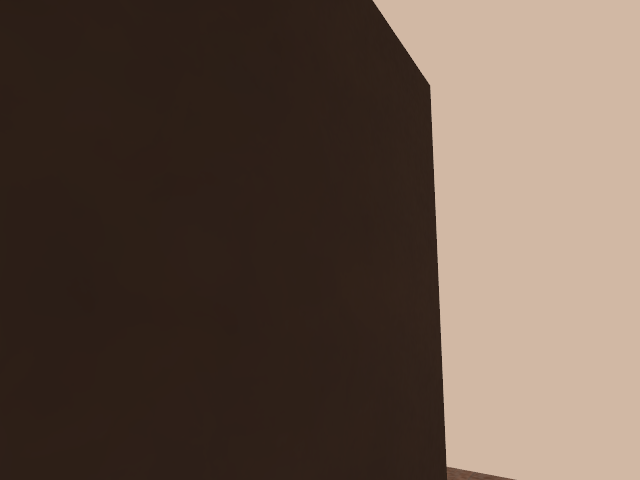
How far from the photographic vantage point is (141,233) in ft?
3.608

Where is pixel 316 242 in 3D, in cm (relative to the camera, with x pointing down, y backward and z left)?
(1.1, -180.0, 1.5)

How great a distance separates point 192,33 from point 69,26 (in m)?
0.408

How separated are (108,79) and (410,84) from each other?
2464 mm

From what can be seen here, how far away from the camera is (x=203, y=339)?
1.234 metres

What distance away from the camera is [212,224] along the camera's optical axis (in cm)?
131.1

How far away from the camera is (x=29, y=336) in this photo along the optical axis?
86.0cm

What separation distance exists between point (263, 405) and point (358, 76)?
1.786 meters

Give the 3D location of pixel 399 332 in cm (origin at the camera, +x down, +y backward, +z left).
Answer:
(54.1, -244.1, -46.5)

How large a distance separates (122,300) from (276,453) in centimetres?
79.6

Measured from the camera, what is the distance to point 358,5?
8.001 ft

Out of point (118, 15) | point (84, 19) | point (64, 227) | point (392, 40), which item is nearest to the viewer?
point (64, 227)

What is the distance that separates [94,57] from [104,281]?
1.831ft

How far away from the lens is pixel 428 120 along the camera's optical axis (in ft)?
11.050

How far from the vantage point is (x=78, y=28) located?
1015 millimetres

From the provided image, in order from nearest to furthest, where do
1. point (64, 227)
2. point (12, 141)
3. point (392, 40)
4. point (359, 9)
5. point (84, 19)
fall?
1. point (12, 141)
2. point (64, 227)
3. point (84, 19)
4. point (359, 9)
5. point (392, 40)

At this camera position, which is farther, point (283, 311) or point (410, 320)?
point (410, 320)

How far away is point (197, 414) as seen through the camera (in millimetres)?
1188

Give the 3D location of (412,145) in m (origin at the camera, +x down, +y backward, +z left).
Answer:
(-0.674, -2.978, -0.660)

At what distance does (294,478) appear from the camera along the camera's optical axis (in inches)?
59.62

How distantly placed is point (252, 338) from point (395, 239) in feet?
4.471

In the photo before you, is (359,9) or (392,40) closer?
(359,9)

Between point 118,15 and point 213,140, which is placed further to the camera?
point 213,140
